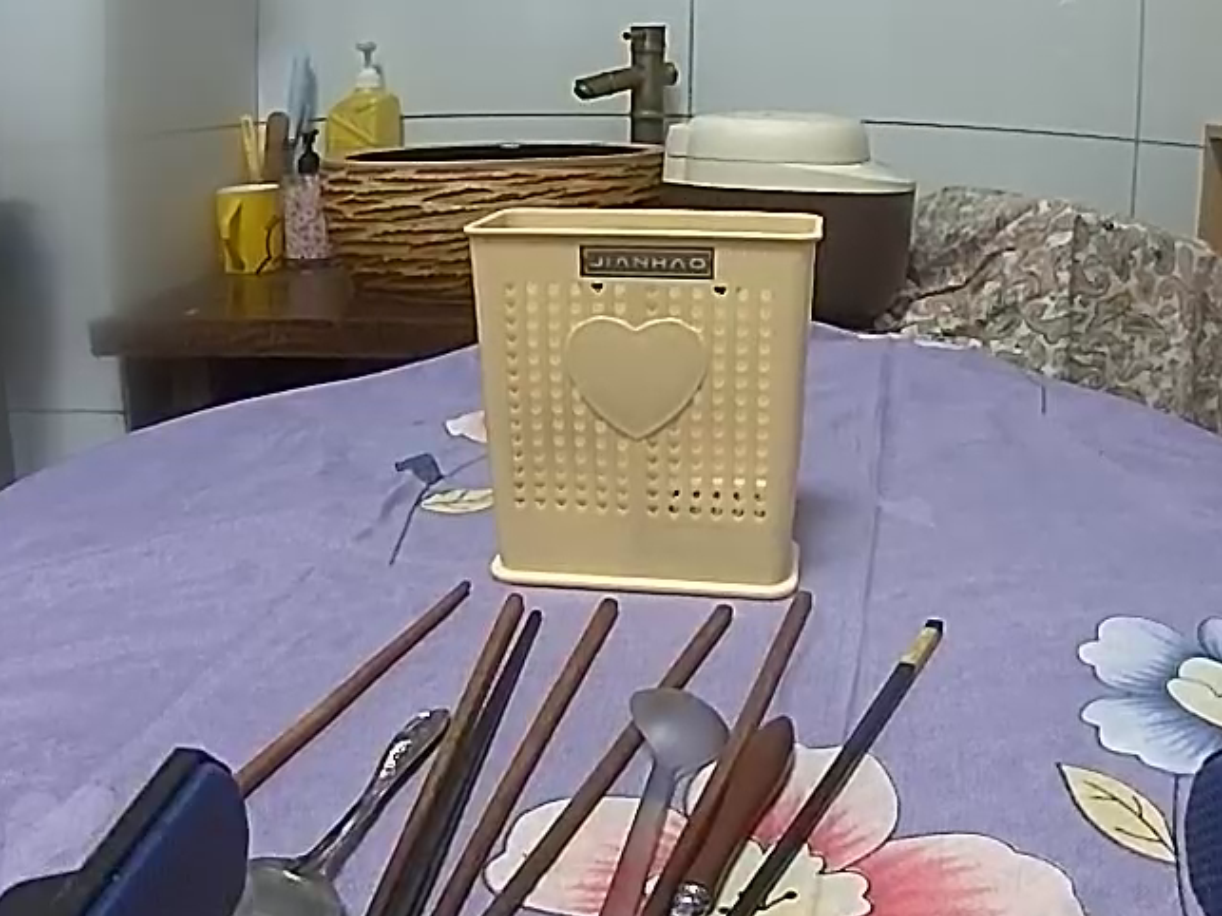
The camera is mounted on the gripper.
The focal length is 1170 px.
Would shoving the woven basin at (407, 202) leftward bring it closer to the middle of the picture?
no
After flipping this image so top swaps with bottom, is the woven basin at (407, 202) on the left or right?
left
